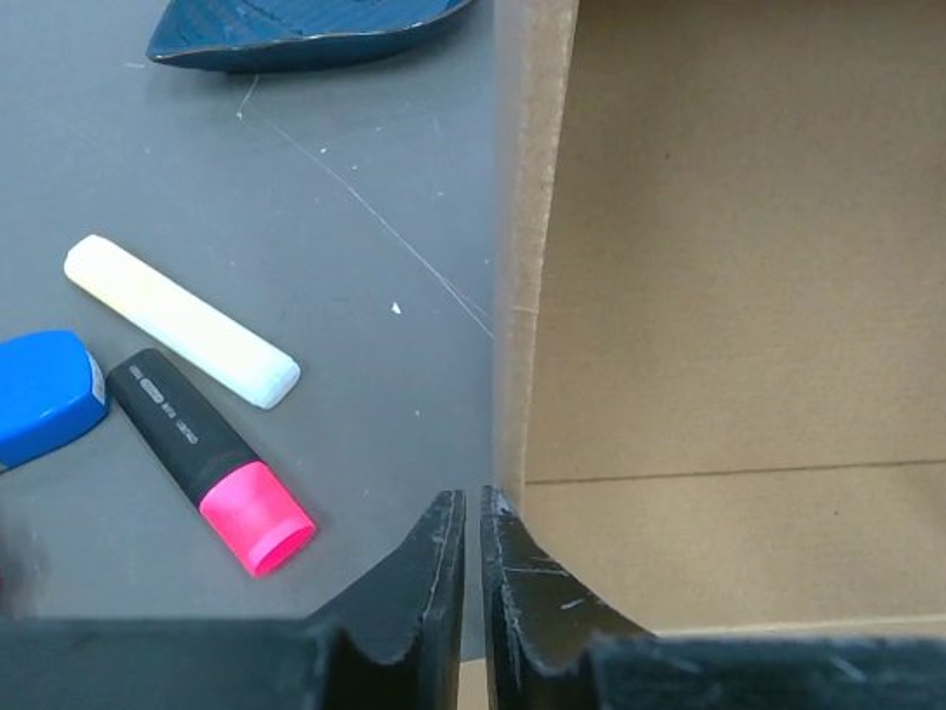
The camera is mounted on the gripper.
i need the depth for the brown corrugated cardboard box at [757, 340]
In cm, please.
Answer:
Roughly 19.3 centimeters.
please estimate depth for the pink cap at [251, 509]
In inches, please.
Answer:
Somewhere near 8.9 inches.
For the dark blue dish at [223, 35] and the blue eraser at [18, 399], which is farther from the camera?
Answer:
The dark blue dish is more distant.
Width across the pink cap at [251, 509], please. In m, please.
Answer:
Roughly 0.034 meters.
